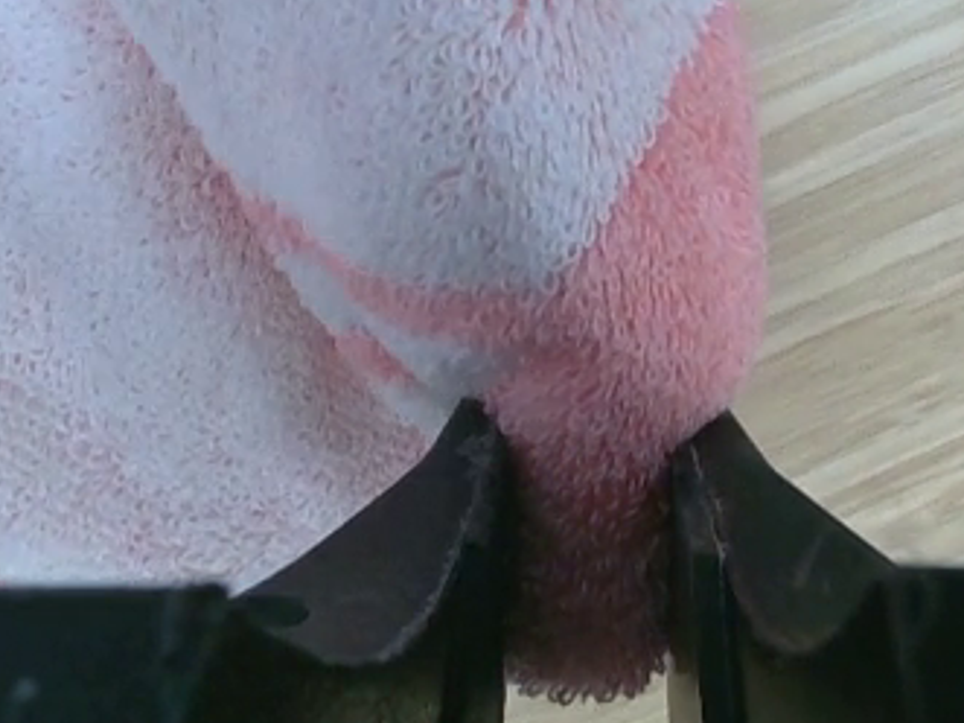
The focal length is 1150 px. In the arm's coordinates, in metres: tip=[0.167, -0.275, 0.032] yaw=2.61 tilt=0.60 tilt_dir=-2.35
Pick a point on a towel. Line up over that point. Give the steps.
Towel: pixel (315, 208)
Where the gripper would land: (577, 339)
Offset right in the image: about -0.032 m
Offset up in the image: about 0.032 m
Image right, in the arm's axes = (cos(yaw), sin(yaw)) = (cos(2.61), sin(2.61)) = (-0.862, 0.507)
Image up, in the arm's axes = (-sin(yaw), cos(yaw)) = (-0.507, -0.862)
Move = offset right * image right + offset up * image up = -0.032 * (-0.862, 0.507) + 0.032 * (-0.507, -0.862) = (0.011, -0.044) m
New position = tip + move = (0.167, -0.275) + (0.011, -0.044) = (0.178, -0.319) m
Distance to move = sqrt(0.011^2 + (-0.044)^2) = 0.045 m
Lined up to begin with (within 0.02 m)? 0.045 >= 0.02, so no
